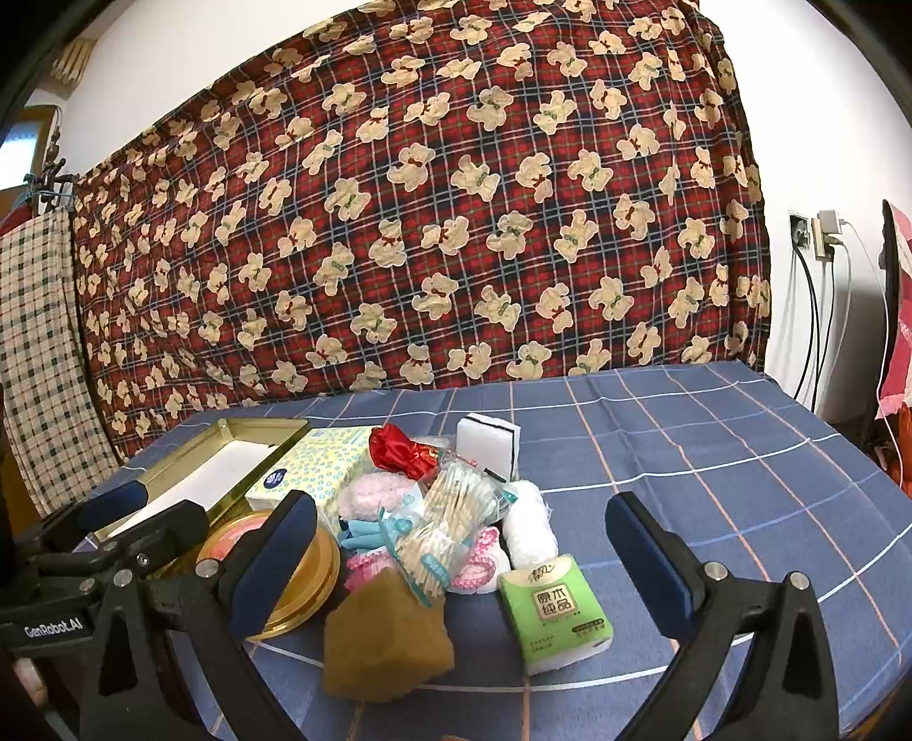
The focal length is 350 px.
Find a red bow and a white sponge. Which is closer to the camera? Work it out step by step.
Red bow: pixel (398, 450), depth ≈ 25.1 cm
White sponge: pixel (488, 450), depth ≈ 30.8 cm
Comparison: 25.1 < 30.8
Answer: red bow
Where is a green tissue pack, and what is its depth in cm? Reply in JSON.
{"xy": [556, 613], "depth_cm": 15.8}
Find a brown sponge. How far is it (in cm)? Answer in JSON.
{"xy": [387, 638], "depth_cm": 13.1}
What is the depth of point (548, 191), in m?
0.450
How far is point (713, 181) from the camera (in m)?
0.404
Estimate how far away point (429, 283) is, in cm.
51.6
